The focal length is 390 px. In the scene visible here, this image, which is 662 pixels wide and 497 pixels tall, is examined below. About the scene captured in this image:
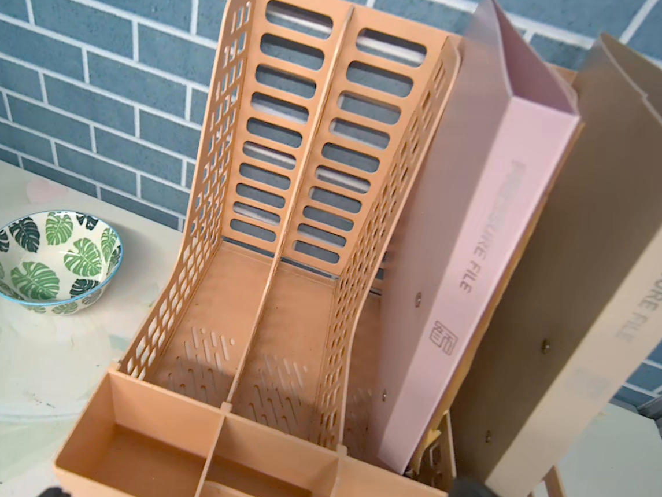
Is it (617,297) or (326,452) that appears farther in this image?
(326,452)

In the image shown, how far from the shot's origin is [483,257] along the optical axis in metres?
0.17

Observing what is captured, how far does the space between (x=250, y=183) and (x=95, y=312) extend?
21.5 centimetres

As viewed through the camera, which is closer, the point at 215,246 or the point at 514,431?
the point at 514,431

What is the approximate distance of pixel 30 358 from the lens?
306mm

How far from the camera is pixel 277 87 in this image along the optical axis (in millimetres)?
397

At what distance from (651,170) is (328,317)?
1.087 feet

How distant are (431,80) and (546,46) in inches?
3.52

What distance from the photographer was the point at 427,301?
0.21 meters

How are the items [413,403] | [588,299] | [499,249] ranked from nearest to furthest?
[499,249] < [588,299] < [413,403]

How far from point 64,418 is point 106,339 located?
0.08 metres

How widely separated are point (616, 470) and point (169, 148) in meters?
0.60

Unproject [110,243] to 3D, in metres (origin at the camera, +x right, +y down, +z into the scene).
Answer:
(-0.237, -0.006, 0.381)

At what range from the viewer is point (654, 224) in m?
0.18

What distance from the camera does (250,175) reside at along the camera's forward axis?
0.45 m

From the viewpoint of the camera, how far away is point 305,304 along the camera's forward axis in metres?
0.48

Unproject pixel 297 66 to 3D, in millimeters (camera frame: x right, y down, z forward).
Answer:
(-35, -158, 378)

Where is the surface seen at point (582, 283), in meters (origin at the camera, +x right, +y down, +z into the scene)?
(0.121, 0.017, 0.225)

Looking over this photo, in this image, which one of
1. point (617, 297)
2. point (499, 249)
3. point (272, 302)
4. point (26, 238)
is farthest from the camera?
point (272, 302)

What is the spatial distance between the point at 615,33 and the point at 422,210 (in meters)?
0.22

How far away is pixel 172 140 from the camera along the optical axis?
449mm

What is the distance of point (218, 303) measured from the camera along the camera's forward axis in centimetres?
43.3

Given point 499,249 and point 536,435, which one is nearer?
point 499,249
